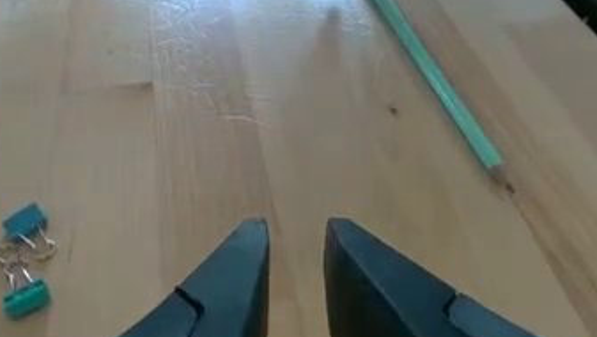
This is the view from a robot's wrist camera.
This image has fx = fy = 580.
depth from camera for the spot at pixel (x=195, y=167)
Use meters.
0.250 meters
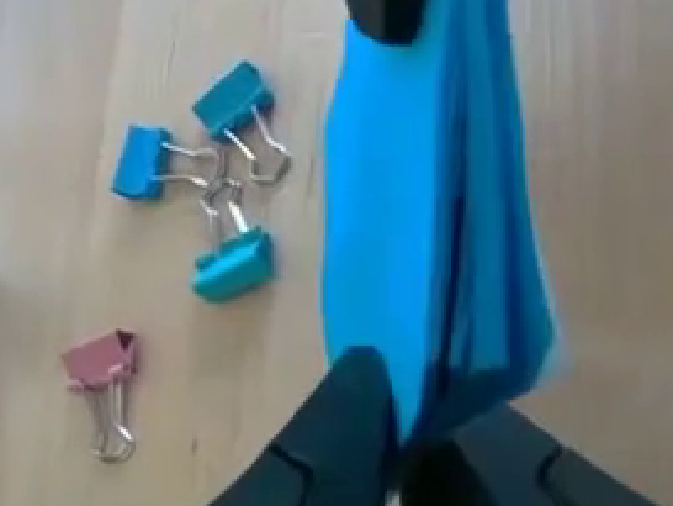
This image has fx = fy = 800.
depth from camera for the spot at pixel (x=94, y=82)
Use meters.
0.191 meters
